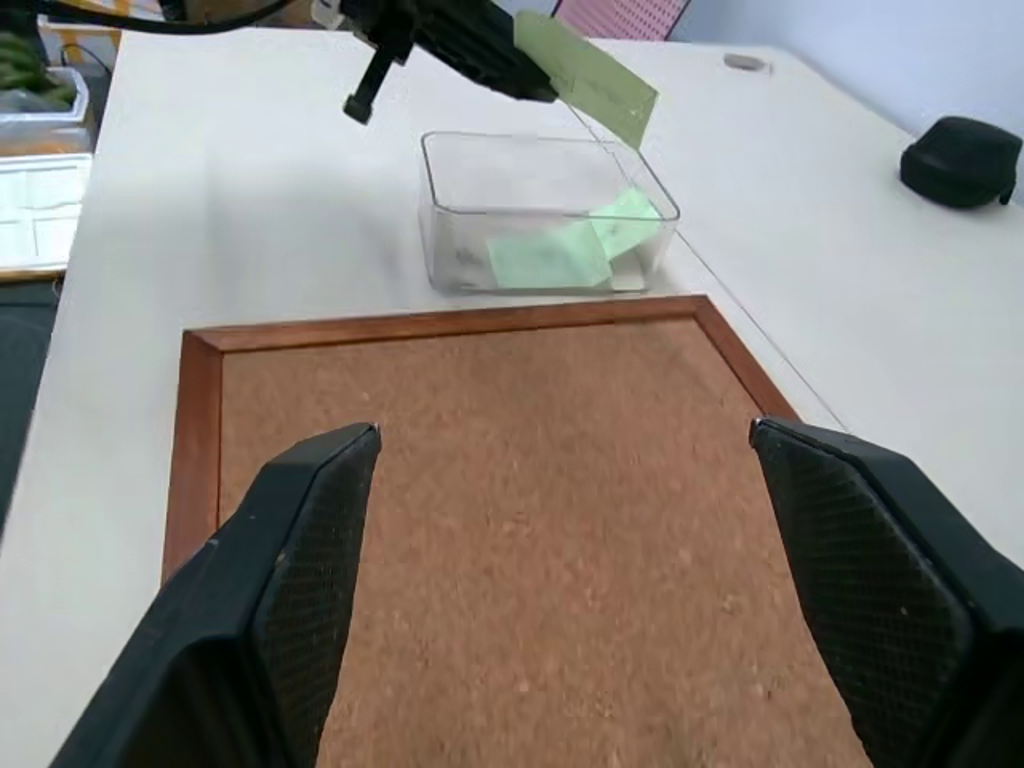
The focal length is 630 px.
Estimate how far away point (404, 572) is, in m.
0.233
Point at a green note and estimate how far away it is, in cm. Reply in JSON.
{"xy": [592, 80], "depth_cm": 28.3}
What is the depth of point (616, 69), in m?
0.274
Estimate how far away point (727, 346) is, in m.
0.354
